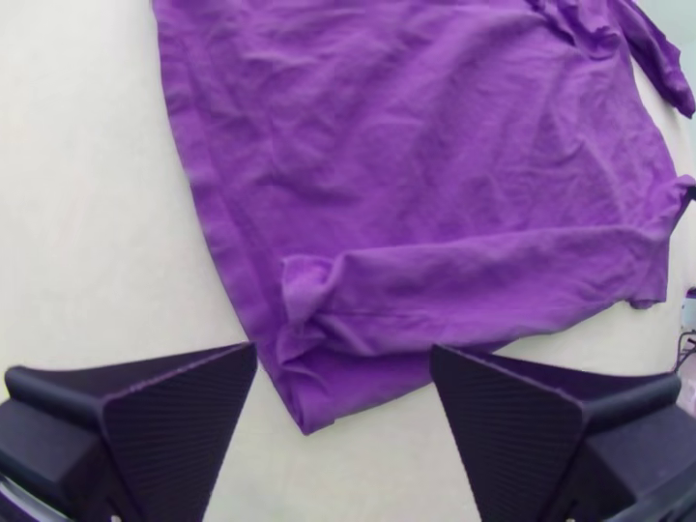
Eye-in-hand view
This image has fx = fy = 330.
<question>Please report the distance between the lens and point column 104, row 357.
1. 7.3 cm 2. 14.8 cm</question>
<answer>2</answer>
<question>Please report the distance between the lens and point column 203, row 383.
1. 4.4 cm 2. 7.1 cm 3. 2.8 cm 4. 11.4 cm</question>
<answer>2</answer>
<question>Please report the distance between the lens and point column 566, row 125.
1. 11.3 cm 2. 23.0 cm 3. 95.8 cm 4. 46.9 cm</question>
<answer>2</answer>
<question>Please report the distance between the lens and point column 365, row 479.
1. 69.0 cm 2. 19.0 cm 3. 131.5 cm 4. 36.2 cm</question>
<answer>2</answer>
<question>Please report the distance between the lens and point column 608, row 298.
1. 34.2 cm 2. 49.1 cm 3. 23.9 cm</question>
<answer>3</answer>
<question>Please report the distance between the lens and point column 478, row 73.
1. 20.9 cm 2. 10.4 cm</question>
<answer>1</answer>
